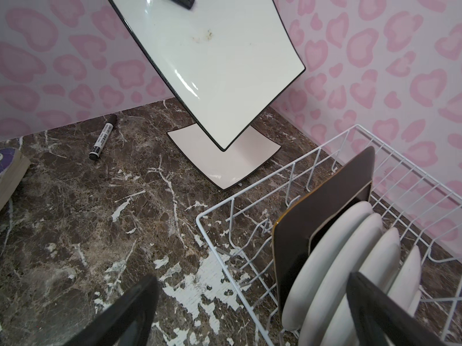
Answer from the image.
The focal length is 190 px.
Could the gripper sweep through the whole right half of the photo and hit the part of the dark brown square plate at column 321, row 203?

Yes

Would the part of the dark brown square plate at column 321, row 203 survive a crop that discards the right half of the image?

No

